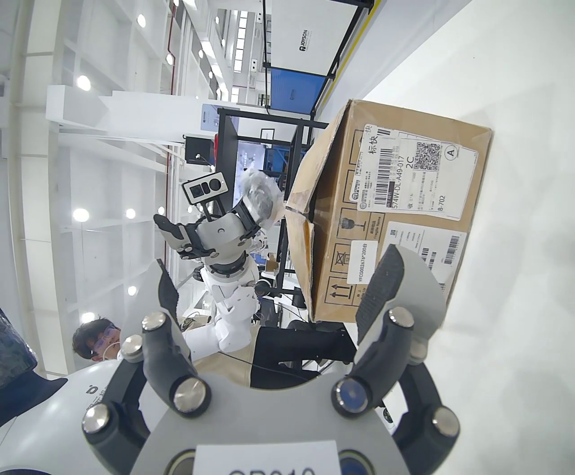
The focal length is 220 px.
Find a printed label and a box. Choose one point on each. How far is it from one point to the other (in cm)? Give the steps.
Printed label: at (364, 259), depth: about 24.0 cm
Box: at (382, 165), depth: about 22.0 cm
Difference in the image plane: about 10.0 cm
Depth difference = 24.0 - 22.0 = 2.0 cm
Straight-line distance = sqrt(difference in the image plane^2 + depth difference^2) = sqrt(10.0^2 + 2.0^2) = 10.2 cm
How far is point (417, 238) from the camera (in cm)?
23.6
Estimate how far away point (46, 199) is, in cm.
306.8
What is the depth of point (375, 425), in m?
0.052
